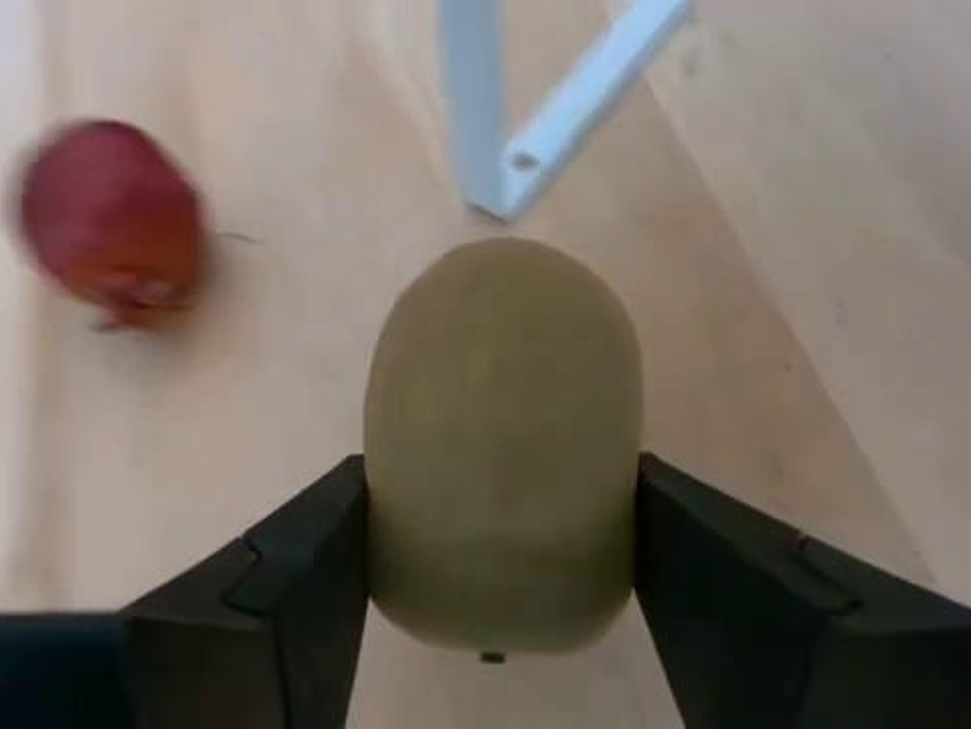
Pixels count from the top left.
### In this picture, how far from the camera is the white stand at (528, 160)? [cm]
About 19.1 cm

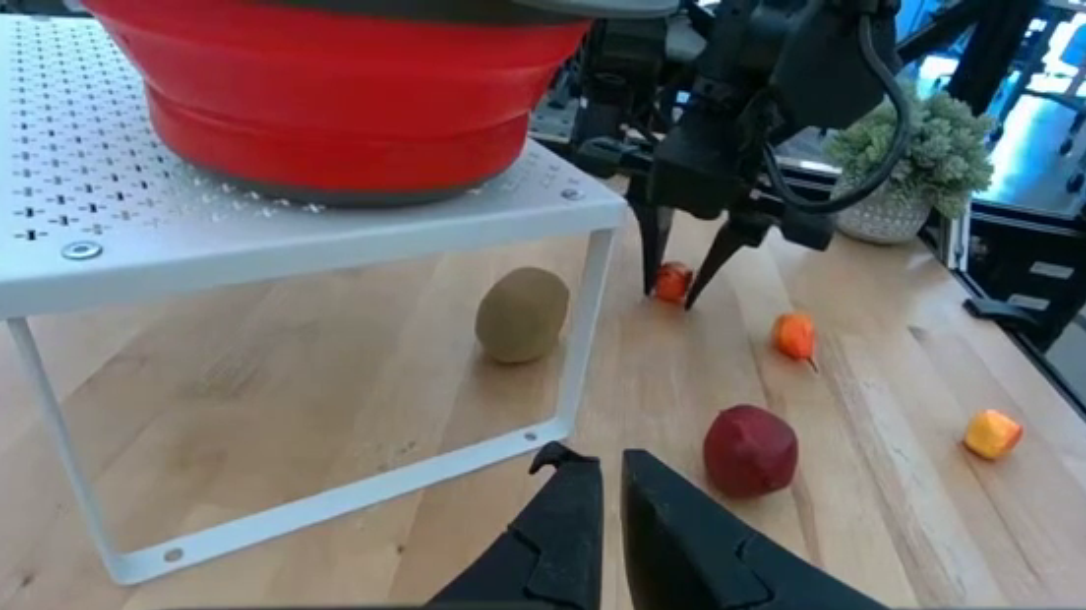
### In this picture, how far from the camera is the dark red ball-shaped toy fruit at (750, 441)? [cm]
About 31.0 cm

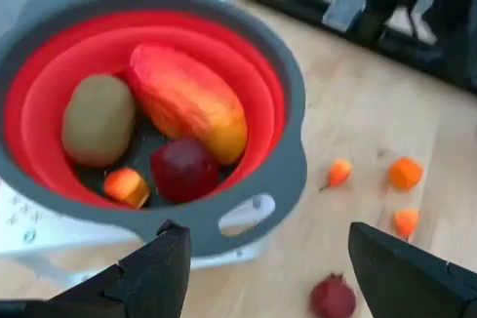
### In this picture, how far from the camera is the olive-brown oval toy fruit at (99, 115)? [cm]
About 22.0 cm

